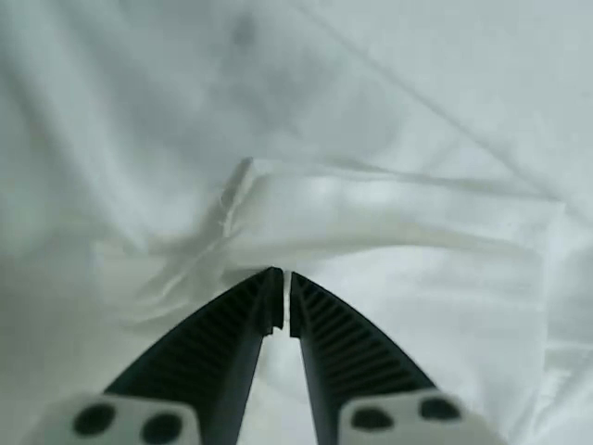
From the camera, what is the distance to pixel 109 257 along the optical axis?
0.525 feet

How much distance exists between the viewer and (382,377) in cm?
8.8

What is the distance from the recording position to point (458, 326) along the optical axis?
0.172 metres

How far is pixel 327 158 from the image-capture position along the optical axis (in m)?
0.153

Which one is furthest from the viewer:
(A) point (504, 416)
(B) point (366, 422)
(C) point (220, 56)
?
(A) point (504, 416)

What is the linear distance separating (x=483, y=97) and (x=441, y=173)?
0.099ft

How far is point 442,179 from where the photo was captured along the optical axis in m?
0.157

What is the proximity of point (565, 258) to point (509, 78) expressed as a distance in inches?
2.92

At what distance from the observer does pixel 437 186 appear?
158mm

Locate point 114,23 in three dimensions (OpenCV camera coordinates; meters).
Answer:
(-0.064, -0.067, 0.140)

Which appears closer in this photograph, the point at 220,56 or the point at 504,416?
the point at 220,56

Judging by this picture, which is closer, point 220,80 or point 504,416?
point 220,80

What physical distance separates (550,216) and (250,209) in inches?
4.54

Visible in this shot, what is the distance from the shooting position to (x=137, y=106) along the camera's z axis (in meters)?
0.147

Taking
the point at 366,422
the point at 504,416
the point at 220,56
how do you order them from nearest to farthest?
the point at 366,422 → the point at 220,56 → the point at 504,416

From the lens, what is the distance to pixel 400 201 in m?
0.157

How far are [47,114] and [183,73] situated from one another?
5.0cm

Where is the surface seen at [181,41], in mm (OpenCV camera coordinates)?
(-42, -62, 143)

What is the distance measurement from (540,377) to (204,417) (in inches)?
6.28

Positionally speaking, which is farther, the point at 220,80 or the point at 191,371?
the point at 220,80

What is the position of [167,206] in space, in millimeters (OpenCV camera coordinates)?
(-52, -6, 157)

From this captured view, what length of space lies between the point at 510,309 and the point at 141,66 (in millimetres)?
168

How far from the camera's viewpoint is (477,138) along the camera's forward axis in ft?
0.505
